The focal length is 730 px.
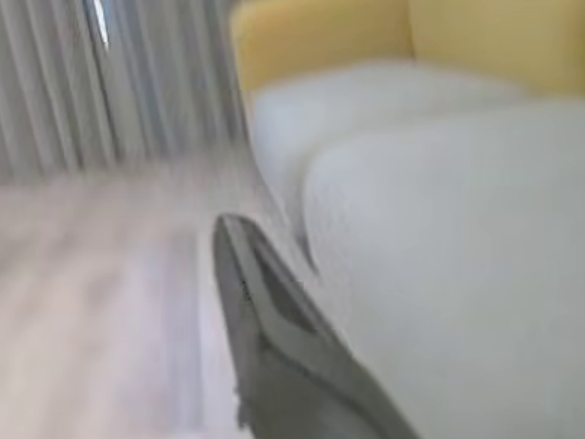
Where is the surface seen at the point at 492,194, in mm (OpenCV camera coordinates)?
(242, -34, 1036)

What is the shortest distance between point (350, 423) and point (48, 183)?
11.750ft

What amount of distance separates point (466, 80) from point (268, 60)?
3.116ft

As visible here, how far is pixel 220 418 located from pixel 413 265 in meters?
0.534

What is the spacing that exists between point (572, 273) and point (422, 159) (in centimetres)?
50.3

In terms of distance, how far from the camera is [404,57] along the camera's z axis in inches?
110.22

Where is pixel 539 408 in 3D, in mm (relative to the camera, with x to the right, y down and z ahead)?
(177, 141, 632)

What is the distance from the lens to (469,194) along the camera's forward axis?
105.8 cm

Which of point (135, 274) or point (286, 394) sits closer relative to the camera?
point (286, 394)

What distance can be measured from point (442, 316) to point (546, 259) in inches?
4.55

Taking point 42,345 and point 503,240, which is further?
point 42,345

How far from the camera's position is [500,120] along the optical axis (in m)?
1.426

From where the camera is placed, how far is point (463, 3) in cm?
224.3

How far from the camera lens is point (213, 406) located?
1.328 metres

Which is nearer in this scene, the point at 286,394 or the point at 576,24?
the point at 286,394

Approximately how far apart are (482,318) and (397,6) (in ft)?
7.097

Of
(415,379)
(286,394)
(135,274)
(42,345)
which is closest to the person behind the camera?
(286,394)

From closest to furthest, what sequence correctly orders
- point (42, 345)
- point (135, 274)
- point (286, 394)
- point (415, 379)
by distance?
1. point (286, 394)
2. point (415, 379)
3. point (42, 345)
4. point (135, 274)

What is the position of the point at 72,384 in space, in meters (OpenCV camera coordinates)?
(-0.440, 0.342, 1.461)

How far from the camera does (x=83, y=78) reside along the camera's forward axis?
3.533 metres

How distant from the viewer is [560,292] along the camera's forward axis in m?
0.756

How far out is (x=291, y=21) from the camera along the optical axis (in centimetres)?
276.2

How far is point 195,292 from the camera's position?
6.072ft
